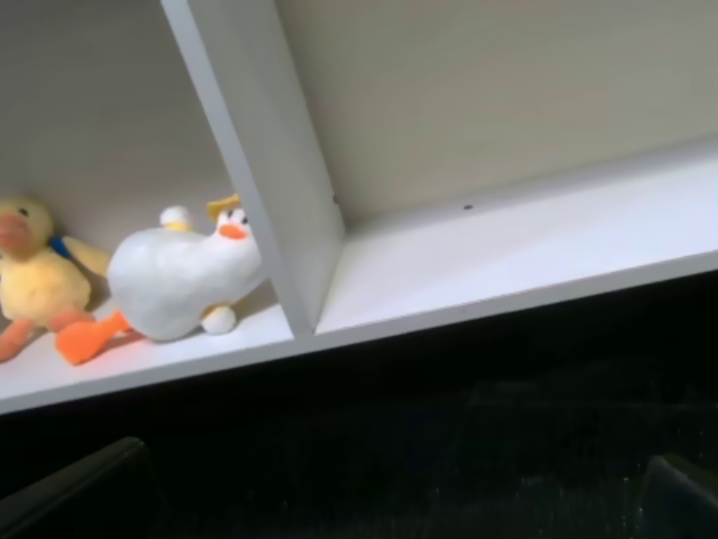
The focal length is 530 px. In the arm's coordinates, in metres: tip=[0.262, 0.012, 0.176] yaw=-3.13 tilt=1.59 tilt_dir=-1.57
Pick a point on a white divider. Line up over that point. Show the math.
White divider: at (271, 160)
Going straight down, the gripper lands: below the image
Error right in the image: about -0.081 m
Error up in the image: about 0.241 m
Image right, in the arm's axes = (cos(yaw), sin(yaw)) = (cos(-3.13), sin(-3.13)) = (-1.000, -0.012)
Image up, in the arm's axes = (-sin(yaw), cos(yaw)) = (0.012, -1.000)
Move = error right * image right + error up * image up = -0.081 * (-1.000, -0.012) + 0.241 * (0.012, -1.000) = (0.084, -0.240) m
New position = tip + move = (0.262, 0.012) + (0.084, -0.240) = (0.346, -0.228) m
Length of the move = sqrt(0.084^2 + (-0.240)^2) = 0.254 m
Lined up before moving (within 0.02 m)? 0.254 >= 0.02, so no
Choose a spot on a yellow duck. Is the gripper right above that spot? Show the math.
Yellow duck: at (16, 274)
Going straight down, the gripper lands: below the image
Error right in the image: about -0.328 m
Error up in the image: about 0.294 m
Image right, in the arm's axes = (cos(yaw), sin(yaw)) = (cos(-3.13), sin(-3.13)) = (-1.000, -0.012)
Image up, in the arm's axes = (-sin(yaw), cos(yaw)) = (0.012, -1.000)
Move = error right * image right + error up * image up = -0.328 * (-1.000, -0.012) + 0.294 * (0.012, -1.000) = (0.332, -0.290) m
New position = tip + move = (0.262, 0.012) + (0.332, -0.290) = (0.594, -0.278) m
Length of the move = sqrt(0.332^2 + (-0.290)^2) = 0.441 m
Lined up (within 0.02 m)? 0.441 >= 0.02, so no
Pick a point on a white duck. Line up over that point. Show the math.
White duck: at (183, 280)
Going straight down, the gripper lands: below the image
Error right in the image: about -0.160 m
Error up in the image: about 0.226 m
Image right, in the arm's axes = (cos(yaw), sin(yaw)) = (cos(-3.13), sin(-3.13)) = (-1.000, -0.012)
Image up, in the arm's axes = (-sin(yaw), cos(yaw)) = (0.012, -1.000)
Move = error right * image right + error up * image up = -0.160 * (-1.000, -0.012) + 0.226 * (0.012, -1.000) = (0.163, -0.224) m
New position = tip + move = (0.262, 0.012) + (0.163, -0.224) = (0.425, -0.212) m
Length of the move = sqrt(0.163^2 + (-0.224)^2) = 0.277 m
Lined up before moving (within 0.02 m)? 0.277 >= 0.02, so no
